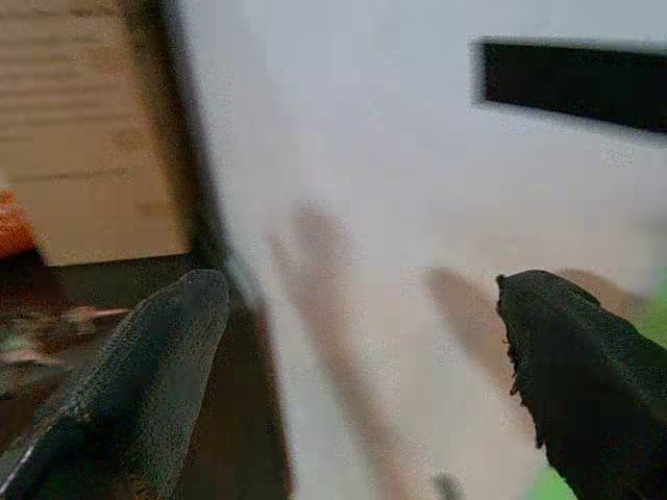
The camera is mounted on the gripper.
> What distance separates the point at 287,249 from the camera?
Roughly 373 millimetres
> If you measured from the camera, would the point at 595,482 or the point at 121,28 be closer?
The point at 595,482
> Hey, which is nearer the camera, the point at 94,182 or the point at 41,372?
The point at 41,372
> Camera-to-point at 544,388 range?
Roughly 83 millimetres
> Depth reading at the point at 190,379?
Roughly 78 millimetres
